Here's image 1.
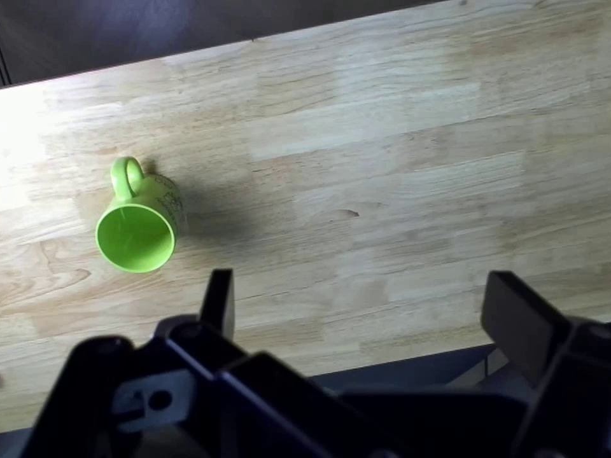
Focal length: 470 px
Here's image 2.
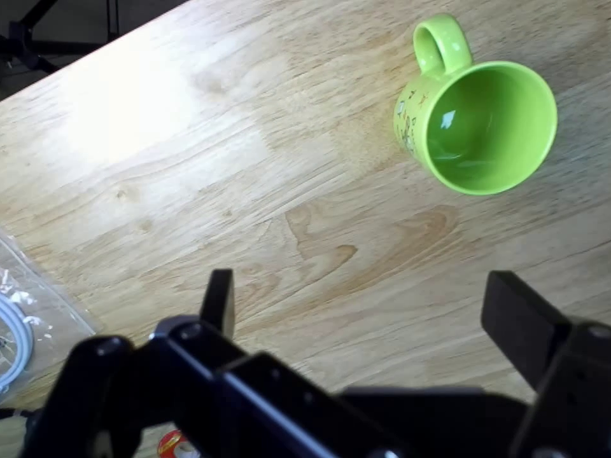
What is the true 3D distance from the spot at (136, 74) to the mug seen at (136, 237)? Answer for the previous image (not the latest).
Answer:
19.3 cm
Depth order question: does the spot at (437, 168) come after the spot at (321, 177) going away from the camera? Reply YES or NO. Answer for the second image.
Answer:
NO
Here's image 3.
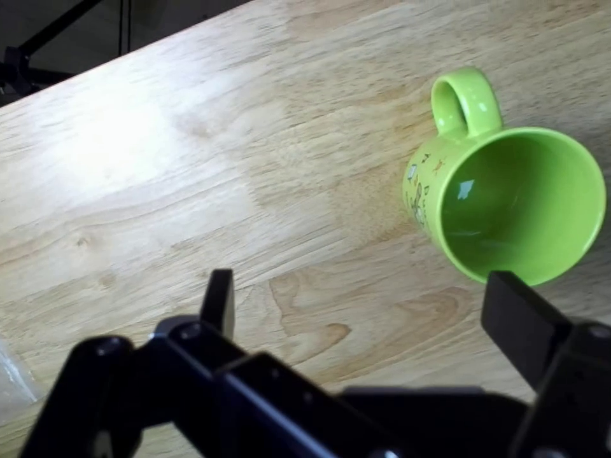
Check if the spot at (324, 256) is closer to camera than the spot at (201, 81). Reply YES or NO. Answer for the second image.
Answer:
NO
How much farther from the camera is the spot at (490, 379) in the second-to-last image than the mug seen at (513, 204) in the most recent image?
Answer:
16.3 cm
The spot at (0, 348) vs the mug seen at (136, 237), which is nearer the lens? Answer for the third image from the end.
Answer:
The mug seen at (136, 237)
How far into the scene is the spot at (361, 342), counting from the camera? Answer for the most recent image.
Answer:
37.4 cm
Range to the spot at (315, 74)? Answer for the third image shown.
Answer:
32.4 cm
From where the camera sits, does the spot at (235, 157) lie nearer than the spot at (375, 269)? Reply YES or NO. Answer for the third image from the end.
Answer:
YES
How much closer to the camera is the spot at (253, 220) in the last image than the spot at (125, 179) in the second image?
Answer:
5.8 cm
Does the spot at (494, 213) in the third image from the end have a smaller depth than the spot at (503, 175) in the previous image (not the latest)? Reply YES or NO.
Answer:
NO
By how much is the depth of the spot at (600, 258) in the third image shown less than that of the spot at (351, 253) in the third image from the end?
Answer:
29.9 cm
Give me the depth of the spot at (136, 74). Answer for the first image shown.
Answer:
51.0 cm
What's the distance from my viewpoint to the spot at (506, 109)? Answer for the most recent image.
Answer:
33.0 cm
